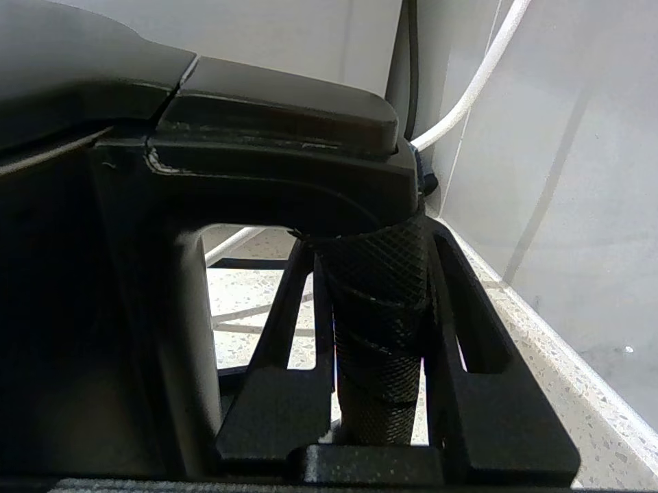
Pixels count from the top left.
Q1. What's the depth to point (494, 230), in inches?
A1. 12.0 inches

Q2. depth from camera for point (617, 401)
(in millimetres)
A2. 221 millimetres

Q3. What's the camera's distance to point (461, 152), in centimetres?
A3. 32.7 centimetres

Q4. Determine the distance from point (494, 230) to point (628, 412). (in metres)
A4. 0.134 metres

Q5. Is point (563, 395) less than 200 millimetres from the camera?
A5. nope

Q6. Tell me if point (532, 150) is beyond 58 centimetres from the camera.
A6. nope

